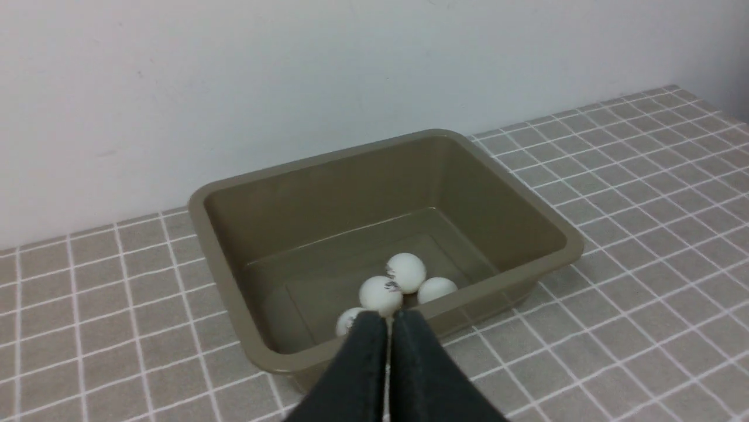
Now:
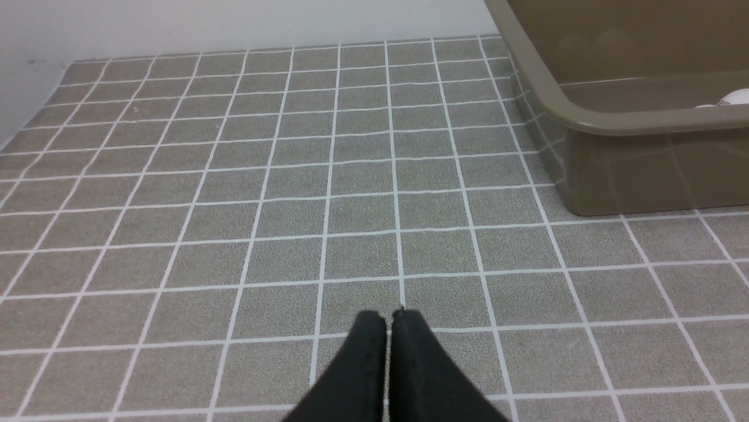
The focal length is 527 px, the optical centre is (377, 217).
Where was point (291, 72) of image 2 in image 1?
[21, 284]
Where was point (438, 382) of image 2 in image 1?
on the gripper
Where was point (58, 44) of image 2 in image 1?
out of view
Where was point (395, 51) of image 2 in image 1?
[128, 236]
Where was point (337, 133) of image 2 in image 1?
[83, 355]
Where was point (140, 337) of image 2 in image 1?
out of view
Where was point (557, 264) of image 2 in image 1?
out of view
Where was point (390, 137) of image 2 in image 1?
[137, 346]
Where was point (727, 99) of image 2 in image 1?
[392, 266]
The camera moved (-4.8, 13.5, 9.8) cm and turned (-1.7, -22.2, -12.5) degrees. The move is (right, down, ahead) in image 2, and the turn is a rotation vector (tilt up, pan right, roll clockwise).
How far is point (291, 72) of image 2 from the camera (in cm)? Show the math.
In image 1: (21, 284)
Lens distortion: small
Corrected for the turn = (21, 284) rotated by (1.7, 22.2, 12.5) degrees = (262, 213)
Parallax in y = 213 - 72 = 141 px
Pixels from centre = 213 - 217 = -4 px
Depth = (focal length * move down - pixels from centre * move ahead) / parallax = (527 * 13.5 - (-4) * 9.8) / 141 = (7114.5 - (-39.2)) / 141 = 7153.7 / 141 = 50.7 cm
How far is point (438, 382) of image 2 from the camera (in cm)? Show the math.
In image 1: it moves with the camera, so can't triangulate
Depth ~ 8.4 cm
